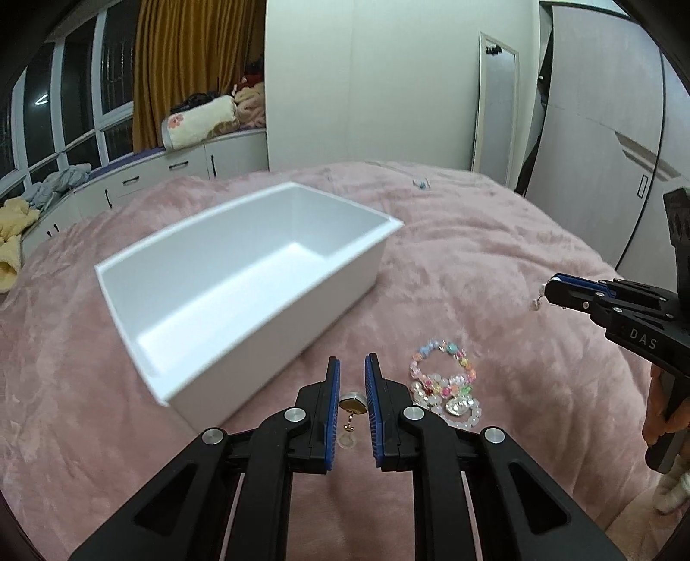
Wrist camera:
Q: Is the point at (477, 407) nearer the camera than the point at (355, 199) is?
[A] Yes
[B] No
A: [A] Yes
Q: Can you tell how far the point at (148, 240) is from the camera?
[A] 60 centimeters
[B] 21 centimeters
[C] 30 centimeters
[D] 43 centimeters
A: [B] 21 centimeters
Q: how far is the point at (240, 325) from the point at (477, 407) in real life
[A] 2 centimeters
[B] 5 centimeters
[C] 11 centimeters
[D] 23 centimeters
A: [D] 23 centimeters
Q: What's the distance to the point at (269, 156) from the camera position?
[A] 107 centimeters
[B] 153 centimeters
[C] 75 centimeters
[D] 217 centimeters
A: [A] 107 centimeters
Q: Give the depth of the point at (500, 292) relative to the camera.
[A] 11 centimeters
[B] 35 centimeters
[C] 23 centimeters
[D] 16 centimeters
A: [B] 35 centimeters
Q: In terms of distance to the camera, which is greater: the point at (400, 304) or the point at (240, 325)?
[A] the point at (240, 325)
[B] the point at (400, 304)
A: [B] the point at (400, 304)
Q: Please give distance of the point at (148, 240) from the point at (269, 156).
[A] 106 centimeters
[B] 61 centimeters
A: [A] 106 centimeters
